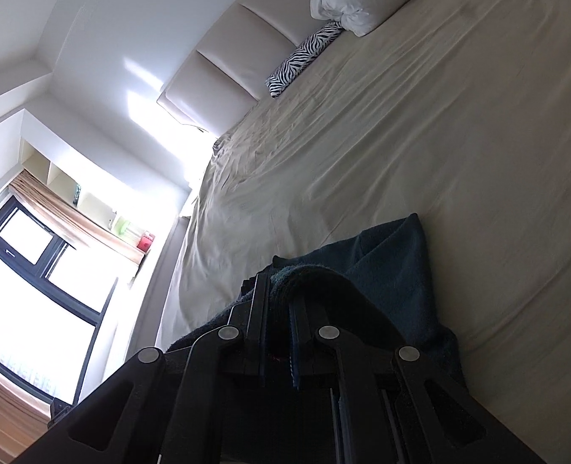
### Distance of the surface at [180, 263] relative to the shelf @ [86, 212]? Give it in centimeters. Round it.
223 centimeters.

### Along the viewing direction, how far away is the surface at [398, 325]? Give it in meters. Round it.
0.25 meters.

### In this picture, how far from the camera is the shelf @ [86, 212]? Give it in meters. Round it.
2.27 meters.

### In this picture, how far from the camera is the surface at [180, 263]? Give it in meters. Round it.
0.98 meters.

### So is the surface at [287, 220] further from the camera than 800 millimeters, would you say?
Nope.

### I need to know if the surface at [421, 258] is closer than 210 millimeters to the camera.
Nope.

